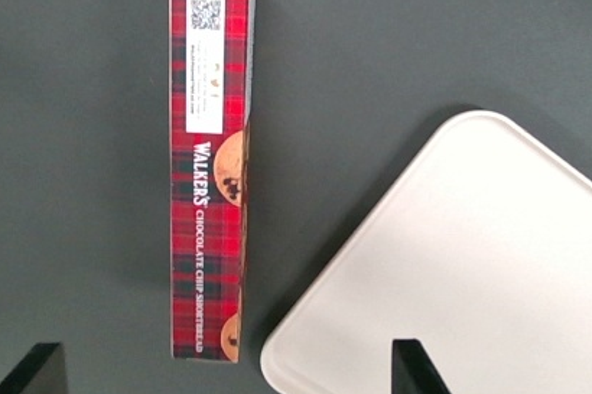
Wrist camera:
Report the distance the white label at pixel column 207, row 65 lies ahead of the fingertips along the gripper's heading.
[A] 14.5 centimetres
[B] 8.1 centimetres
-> A
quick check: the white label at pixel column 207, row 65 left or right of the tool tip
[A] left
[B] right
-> A
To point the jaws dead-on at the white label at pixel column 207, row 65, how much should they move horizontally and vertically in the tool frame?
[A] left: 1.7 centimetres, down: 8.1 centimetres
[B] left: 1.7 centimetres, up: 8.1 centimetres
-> B
